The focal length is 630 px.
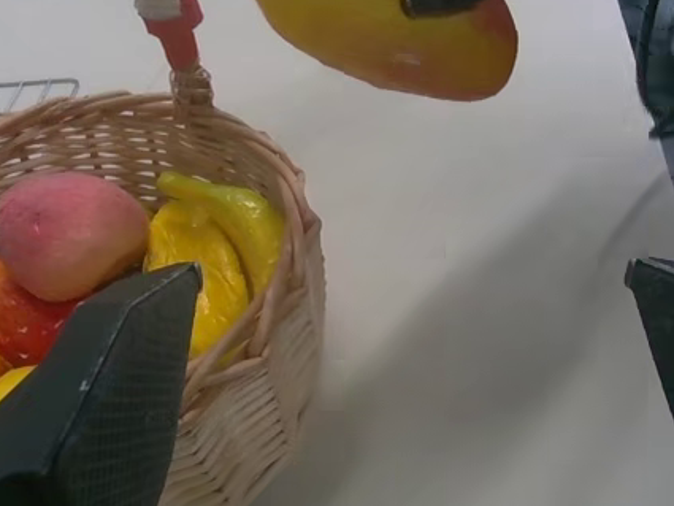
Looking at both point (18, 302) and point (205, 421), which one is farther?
point (18, 302)

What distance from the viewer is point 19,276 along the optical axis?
0.294 meters

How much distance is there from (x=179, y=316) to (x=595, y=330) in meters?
0.280

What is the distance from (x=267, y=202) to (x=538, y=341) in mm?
154

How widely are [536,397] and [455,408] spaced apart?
39 millimetres

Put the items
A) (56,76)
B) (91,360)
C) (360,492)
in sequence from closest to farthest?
(91,360), (360,492), (56,76)

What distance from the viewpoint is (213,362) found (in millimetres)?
202

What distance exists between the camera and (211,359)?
0.662ft

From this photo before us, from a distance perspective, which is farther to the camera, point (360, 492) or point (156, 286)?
point (360, 492)

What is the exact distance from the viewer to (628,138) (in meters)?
0.428

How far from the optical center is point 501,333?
0.324 m

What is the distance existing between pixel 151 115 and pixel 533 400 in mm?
240

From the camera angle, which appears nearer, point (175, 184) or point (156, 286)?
point (156, 286)

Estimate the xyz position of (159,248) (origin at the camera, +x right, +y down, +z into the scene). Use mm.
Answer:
(-88, -2, 311)

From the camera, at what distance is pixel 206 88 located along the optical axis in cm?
29.8

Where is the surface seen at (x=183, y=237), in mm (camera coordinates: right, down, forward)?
(-76, -8, 312)

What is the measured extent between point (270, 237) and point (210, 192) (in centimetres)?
4.7

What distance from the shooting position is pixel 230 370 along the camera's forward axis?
206mm

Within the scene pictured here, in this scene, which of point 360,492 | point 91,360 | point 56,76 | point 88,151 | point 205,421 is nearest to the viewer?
point 91,360

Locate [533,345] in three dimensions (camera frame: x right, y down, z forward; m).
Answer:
(0.100, 0.047, 0.319)

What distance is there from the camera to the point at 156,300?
0.275 feet

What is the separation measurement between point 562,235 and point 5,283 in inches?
11.90

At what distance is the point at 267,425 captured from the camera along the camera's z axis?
0.248 meters
